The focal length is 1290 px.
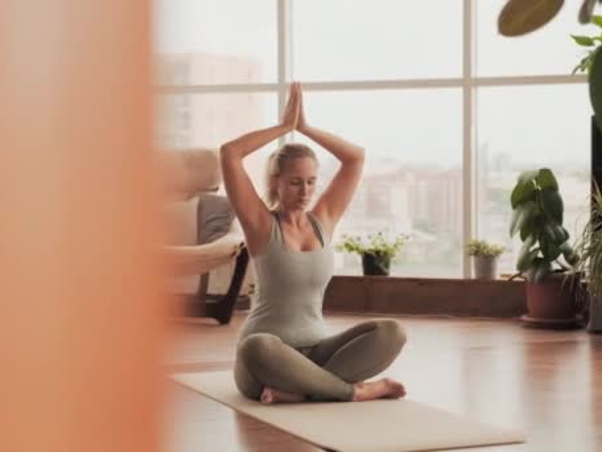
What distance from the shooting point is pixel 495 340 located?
21.1ft

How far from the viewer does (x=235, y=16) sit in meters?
8.34

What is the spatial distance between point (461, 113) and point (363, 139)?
2.16 ft

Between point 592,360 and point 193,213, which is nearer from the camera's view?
point 193,213

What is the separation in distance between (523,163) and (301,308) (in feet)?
12.1

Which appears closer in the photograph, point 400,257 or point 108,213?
point 108,213

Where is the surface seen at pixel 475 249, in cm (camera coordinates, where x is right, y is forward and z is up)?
(104, 771, -14)

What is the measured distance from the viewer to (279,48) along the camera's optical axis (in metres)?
8.27

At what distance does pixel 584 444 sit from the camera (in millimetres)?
3716

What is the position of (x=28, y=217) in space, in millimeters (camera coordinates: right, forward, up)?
(-90, 423, 3)

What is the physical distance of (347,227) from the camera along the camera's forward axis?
327 inches

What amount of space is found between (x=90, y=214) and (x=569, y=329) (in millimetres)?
6686

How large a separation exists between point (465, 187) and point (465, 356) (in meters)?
2.38

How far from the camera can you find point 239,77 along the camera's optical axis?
8.32m

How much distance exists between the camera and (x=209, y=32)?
807 centimetres

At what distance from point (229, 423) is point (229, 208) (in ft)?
12.3

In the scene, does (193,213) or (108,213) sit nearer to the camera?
(108,213)

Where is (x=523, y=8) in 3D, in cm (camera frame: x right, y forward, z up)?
(19, 112, 19)

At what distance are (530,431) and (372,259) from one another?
4.01 metres

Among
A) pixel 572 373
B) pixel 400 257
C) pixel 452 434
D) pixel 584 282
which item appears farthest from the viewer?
pixel 400 257

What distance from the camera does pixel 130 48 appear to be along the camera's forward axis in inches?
16.8

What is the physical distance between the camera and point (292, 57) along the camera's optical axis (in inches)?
326

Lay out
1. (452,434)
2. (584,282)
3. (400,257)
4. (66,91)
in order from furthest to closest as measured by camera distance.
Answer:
(400,257) > (584,282) > (452,434) > (66,91)
